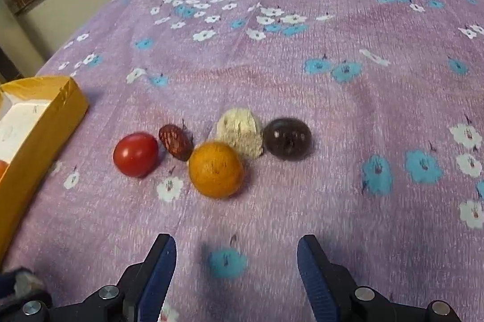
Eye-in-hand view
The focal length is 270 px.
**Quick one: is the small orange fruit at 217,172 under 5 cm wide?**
Yep.

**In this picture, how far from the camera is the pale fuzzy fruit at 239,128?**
That's 15.2 cm.

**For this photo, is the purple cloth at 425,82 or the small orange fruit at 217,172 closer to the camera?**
the small orange fruit

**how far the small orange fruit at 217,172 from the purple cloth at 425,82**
Looks like 17.4 cm.

